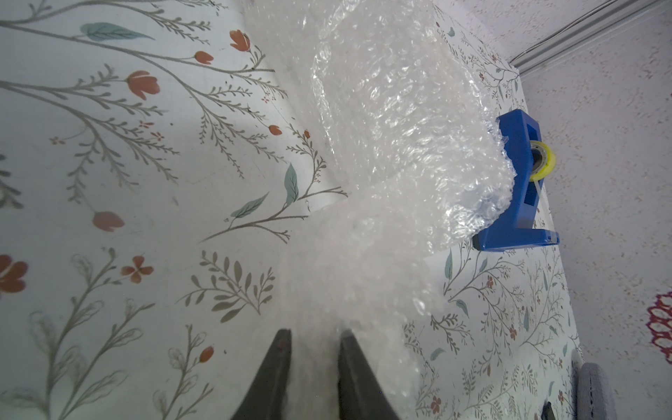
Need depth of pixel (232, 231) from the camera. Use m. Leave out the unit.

0.140

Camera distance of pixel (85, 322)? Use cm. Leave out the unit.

10.4

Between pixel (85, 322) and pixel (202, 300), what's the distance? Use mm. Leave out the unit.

47

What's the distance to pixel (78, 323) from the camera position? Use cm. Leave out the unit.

10.3

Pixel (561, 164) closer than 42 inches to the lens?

yes

